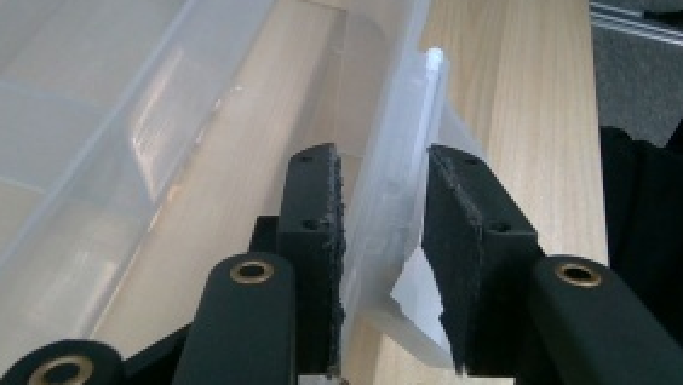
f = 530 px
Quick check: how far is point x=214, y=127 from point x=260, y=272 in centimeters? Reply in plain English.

Best guess: 17.5 cm.

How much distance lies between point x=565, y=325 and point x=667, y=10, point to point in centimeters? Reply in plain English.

Best guess: 159.1 cm.

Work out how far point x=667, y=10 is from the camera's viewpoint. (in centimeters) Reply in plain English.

Point x=667, y=10 sits about 133.5 cm away.

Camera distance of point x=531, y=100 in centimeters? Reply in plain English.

Looks like 26.5 cm.

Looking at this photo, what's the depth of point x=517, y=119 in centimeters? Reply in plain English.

Its depth is about 25.7 cm.

